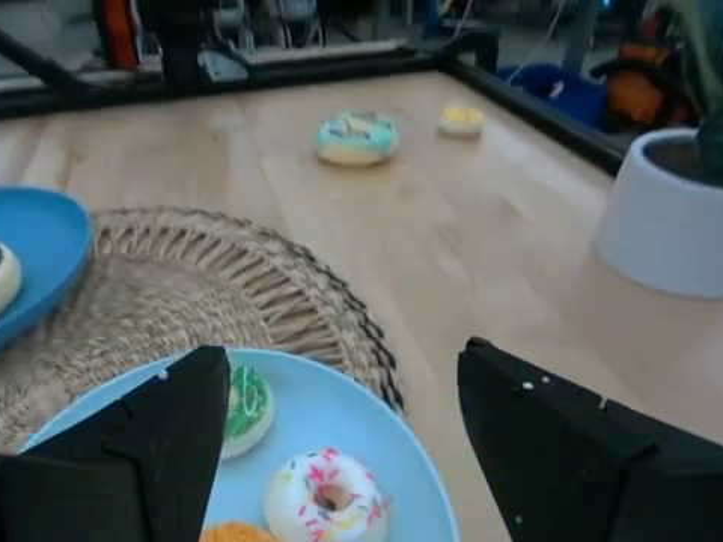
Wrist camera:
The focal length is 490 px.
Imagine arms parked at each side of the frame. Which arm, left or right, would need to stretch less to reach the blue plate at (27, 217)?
left

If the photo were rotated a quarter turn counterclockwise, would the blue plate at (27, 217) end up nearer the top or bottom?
bottom

